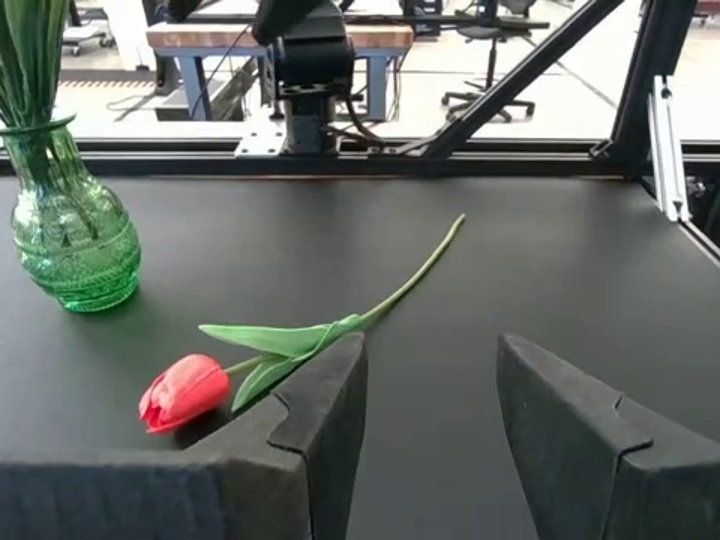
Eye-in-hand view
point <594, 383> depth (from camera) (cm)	7.6
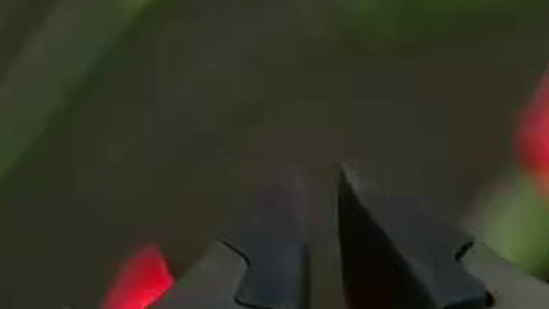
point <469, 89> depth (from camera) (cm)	28.7
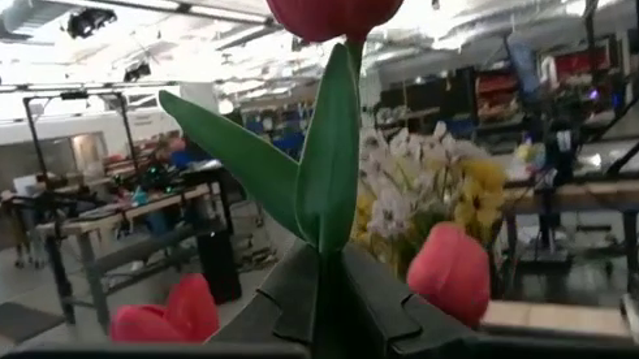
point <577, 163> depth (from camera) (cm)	156.7
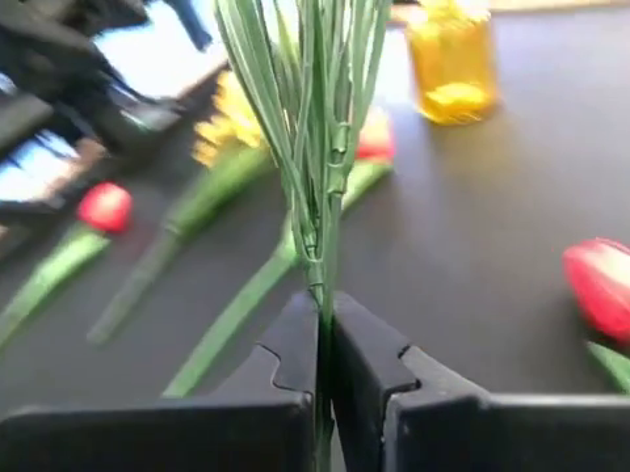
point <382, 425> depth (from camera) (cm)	6.2
